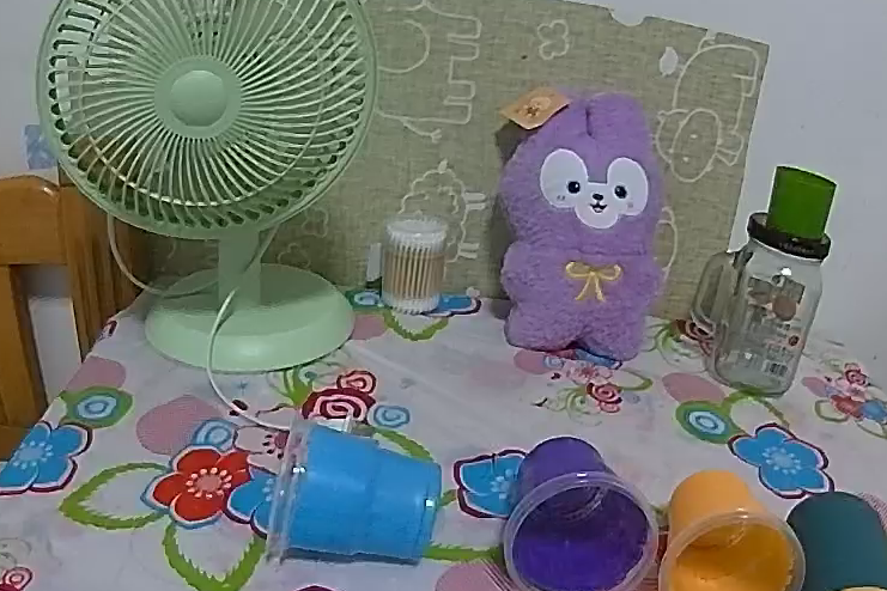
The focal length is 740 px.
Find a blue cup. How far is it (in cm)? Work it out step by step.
Location: (347, 494)
Opposite edges: (272, 490), (438, 501)
Size in the image = sqrt((438 - 272)**2 + (501 - 490)**2) = 166 px
Real size ~ 8.2 cm
Distance = focal length * real size / size in the image = 740 * 8.2 / 166 = 36.6 cm
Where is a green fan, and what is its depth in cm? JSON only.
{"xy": [207, 68], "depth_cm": 39.0}
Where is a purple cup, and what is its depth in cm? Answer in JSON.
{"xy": [579, 532], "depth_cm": 40.2}
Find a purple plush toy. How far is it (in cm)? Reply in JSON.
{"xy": [579, 187], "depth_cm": 55.7}
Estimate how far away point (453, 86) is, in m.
0.595
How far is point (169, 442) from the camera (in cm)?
46.4
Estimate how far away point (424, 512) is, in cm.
36.2
